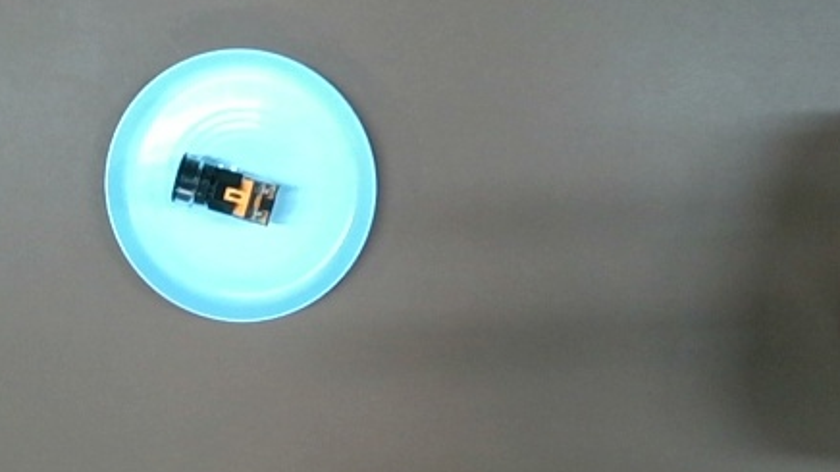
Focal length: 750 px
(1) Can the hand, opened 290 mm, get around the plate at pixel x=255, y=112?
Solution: yes
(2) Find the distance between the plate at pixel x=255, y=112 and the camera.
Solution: about 512 mm
